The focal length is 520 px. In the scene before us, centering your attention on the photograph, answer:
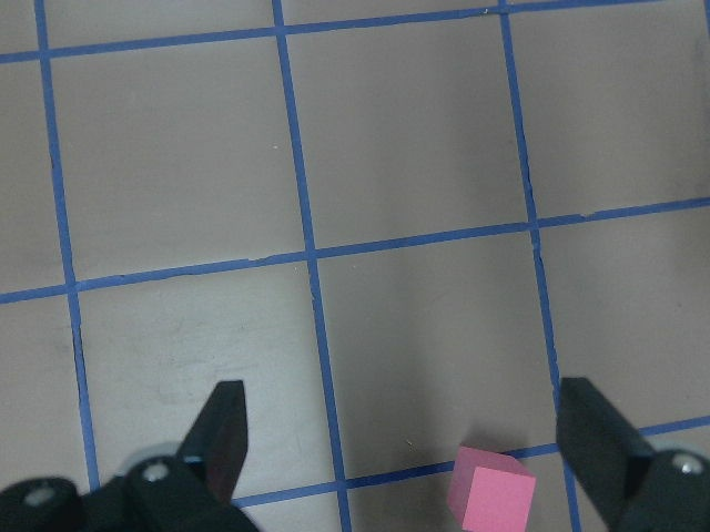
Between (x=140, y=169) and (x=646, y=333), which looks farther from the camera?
(x=646, y=333)

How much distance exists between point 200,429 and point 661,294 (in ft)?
1.878

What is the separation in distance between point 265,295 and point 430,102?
26.6cm

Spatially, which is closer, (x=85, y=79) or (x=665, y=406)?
(x=85, y=79)

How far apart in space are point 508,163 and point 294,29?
265 mm

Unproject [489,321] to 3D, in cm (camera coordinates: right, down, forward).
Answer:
(13.2, 6.1, 54.4)

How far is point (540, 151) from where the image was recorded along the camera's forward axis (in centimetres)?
55.6

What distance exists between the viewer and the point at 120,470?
0.507 meters

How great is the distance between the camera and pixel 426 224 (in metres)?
0.543

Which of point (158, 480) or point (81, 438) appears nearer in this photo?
point (158, 480)

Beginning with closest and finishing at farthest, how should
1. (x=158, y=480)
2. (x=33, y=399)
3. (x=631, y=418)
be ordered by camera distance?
(x=158, y=480) → (x=33, y=399) → (x=631, y=418)

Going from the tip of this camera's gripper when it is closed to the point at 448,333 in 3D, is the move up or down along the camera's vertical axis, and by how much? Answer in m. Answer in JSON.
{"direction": "down", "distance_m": 0.033}

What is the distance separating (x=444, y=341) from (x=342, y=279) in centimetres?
12.4

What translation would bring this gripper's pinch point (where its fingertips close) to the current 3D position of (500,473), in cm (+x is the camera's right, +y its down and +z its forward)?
(11.5, 15.5, 31.8)

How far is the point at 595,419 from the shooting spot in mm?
120

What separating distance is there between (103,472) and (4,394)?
0.401 ft

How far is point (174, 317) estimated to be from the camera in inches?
20.39

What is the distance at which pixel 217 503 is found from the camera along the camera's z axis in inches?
3.30

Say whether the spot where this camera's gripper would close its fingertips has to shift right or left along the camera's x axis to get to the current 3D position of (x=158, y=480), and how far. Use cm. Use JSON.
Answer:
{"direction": "left", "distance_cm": 4.9}

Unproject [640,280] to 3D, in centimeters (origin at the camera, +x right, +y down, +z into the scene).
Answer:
(29.9, 1.8, 56.0)

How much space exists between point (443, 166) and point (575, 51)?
7.73 inches

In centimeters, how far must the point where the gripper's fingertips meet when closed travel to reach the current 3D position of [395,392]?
38.6

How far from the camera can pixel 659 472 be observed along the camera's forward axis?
9.6cm

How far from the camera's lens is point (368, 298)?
1.755 ft

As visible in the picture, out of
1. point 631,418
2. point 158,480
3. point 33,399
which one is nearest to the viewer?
point 158,480

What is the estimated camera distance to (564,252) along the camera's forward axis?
1.817ft

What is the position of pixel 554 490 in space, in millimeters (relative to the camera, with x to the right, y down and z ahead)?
(199, 238, 543)
